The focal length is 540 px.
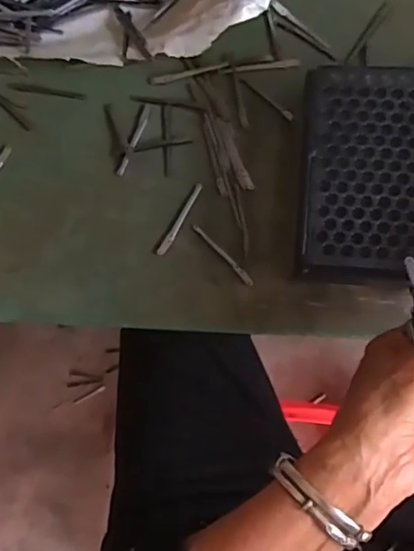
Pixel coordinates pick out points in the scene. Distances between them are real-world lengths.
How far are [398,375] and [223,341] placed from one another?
0.280 meters

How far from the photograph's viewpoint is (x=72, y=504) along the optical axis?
40.24 inches

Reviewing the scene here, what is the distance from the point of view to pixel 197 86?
1.545 feet

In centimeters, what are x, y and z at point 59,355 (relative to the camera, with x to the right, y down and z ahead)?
(-28.2, 15.4, 104.3)

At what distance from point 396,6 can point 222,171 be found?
21.8 centimetres

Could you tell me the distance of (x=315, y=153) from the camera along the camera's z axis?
1.241 ft

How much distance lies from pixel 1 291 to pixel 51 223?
71 mm

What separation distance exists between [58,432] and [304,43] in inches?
33.24

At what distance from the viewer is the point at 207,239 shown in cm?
44.8

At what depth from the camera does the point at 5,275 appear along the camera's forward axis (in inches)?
18.17

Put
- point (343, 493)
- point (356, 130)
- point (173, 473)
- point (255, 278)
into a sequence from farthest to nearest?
1. point (173, 473)
2. point (255, 278)
3. point (356, 130)
4. point (343, 493)

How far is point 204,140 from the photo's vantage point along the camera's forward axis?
0.461 m

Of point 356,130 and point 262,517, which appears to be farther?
point 356,130

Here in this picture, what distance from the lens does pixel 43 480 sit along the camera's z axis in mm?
1028

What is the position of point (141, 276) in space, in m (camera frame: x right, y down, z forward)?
(-0.054, 0.001, 0.450)

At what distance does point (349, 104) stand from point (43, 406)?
2.832ft

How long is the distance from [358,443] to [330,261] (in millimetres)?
134

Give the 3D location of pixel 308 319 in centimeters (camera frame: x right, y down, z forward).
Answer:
(8.0, 3.5, 42.3)

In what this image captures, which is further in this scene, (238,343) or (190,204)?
(238,343)

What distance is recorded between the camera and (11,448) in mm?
1033

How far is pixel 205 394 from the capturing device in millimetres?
543

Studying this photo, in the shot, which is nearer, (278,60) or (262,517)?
(262,517)

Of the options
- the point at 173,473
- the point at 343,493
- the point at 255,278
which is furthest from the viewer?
the point at 173,473
